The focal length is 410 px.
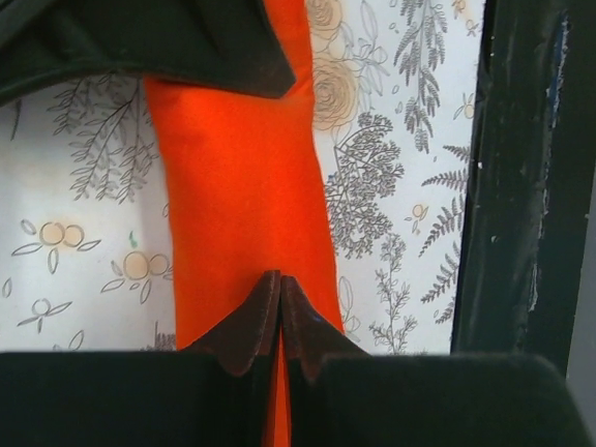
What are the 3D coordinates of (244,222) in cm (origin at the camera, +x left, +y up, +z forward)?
(2.0, 0.0, 15.3)

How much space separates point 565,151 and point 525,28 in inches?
3.65

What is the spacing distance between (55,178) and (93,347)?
7.5 cm

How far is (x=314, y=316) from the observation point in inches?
3.97

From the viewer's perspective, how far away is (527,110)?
0.283 metres

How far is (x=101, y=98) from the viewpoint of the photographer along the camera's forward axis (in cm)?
17.1

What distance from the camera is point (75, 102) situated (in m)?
0.167

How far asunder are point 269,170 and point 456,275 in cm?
16.4

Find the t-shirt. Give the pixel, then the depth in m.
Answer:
(235,189), 0.151 m

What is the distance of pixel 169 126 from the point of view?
146mm

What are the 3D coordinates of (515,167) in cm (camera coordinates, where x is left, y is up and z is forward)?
(-14.9, 3.9, 28.3)

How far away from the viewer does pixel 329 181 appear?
0.220 m

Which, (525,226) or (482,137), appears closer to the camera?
(482,137)

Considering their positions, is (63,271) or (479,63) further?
(479,63)

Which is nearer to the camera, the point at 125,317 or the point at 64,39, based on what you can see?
the point at 64,39

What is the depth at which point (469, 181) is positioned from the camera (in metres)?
0.268

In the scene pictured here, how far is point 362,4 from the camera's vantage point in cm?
22.2

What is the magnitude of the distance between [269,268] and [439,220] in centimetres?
14.0
